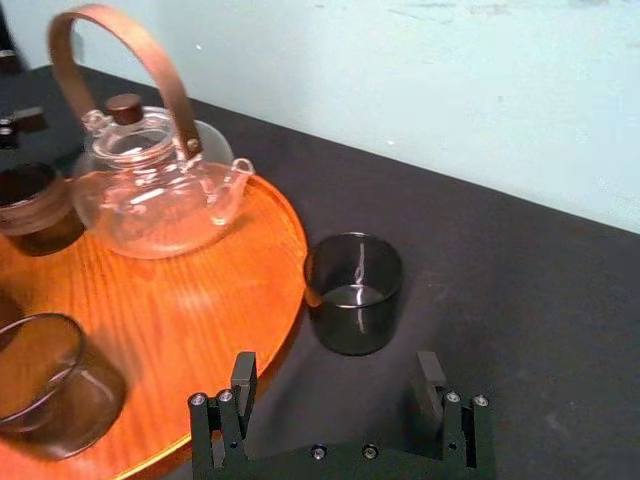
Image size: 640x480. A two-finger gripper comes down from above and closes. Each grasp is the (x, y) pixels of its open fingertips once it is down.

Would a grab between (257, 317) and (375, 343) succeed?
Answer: No

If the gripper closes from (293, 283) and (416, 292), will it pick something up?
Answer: Yes

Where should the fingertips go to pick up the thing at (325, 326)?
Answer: [[291, 295], [416, 295]]

